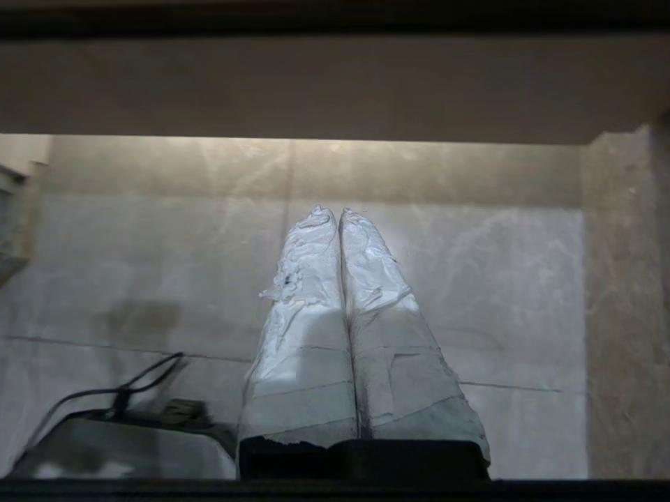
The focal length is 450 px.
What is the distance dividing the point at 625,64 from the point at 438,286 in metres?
0.48

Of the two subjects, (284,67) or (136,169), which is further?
(136,169)

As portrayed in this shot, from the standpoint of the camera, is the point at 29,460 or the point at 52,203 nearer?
the point at 29,460

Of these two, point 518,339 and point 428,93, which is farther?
point 518,339

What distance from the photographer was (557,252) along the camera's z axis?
34.98 inches

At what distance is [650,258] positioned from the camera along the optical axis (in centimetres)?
67.7

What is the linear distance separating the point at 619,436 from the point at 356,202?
59.6cm

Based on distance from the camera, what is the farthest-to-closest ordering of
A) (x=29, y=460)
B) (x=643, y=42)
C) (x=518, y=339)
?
(x=518, y=339), (x=29, y=460), (x=643, y=42)

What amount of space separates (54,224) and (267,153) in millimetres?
515

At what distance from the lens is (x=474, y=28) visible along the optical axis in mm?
460

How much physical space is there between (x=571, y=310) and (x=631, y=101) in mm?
419

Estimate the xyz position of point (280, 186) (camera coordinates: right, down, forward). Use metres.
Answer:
(-0.119, -0.138, 0.951)

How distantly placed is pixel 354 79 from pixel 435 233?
436 millimetres

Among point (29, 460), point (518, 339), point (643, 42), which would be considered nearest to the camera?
point (643, 42)

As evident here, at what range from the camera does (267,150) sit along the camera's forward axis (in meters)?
0.97

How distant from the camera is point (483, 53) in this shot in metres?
0.49

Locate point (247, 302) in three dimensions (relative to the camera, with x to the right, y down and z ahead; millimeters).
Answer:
(-182, 106, 911)

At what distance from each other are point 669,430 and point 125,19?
2.780ft

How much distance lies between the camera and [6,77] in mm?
579

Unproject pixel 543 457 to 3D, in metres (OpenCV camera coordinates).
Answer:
(0.371, 0.370, 0.831)

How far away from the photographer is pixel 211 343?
0.90 meters

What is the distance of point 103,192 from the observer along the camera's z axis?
977 millimetres

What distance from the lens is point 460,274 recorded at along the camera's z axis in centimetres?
89.3
